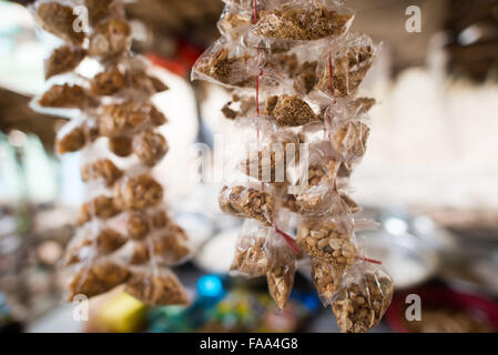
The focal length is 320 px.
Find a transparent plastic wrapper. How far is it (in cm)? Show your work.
Position in the image: (281, 271)
Edge pixels: (280, 235), (281, 310)
Size in pixels = √((281 − 280)² + (310 − 235)²) = 75 px
Physical size ≈ 7.5 cm
Distance from the camera = focal length × physical size ÷ size in pixels = 320 × 7.5 ÷ 75 = 32.0 cm
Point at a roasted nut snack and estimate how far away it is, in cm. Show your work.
Position in the image: (363, 302)
Edge pixels: (341, 331), (385, 274)
Size in pixels = √((385 − 341)² + (331 − 274)²) = 72 px
Physical size ≈ 7.0 cm
Distance from the camera = focal length × physical size ÷ size in pixels = 320 × 7.0 ÷ 72 = 31.1 cm
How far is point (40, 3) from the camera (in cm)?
36.9
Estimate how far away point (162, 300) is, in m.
0.416
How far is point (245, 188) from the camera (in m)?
0.315
